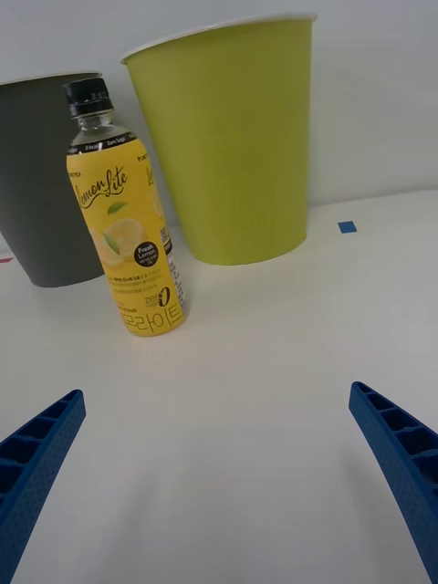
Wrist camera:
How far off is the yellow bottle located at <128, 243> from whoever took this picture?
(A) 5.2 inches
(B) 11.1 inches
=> (B) 11.1 inches
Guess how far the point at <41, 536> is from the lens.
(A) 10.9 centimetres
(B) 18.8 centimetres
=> (B) 18.8 centimetres
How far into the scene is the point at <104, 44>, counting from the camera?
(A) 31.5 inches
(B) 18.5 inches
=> (B) 18.5 inches
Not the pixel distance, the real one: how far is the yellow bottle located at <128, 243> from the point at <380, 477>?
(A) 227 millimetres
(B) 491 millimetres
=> (A) 227 millimetres
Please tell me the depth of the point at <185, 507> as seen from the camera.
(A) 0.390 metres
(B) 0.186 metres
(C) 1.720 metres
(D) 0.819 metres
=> (B) 0.186 metres
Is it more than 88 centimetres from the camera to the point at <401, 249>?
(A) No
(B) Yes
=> (A) No
